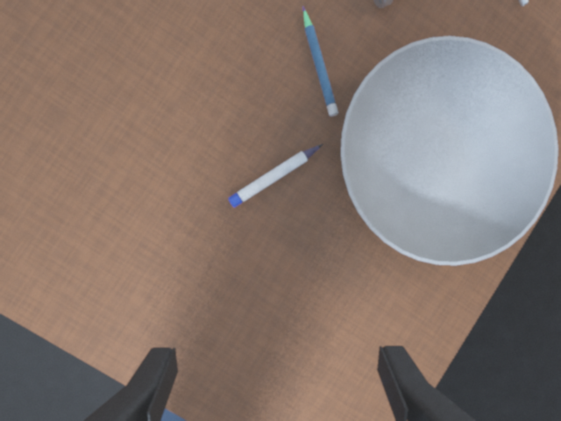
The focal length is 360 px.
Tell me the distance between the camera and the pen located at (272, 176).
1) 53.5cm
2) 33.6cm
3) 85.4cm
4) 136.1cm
2
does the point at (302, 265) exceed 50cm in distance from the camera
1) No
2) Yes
1
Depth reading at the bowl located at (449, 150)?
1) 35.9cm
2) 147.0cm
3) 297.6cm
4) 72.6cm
1
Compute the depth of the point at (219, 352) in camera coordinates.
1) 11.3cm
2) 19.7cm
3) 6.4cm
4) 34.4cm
4
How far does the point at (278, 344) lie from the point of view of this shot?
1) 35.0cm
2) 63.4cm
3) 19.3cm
1
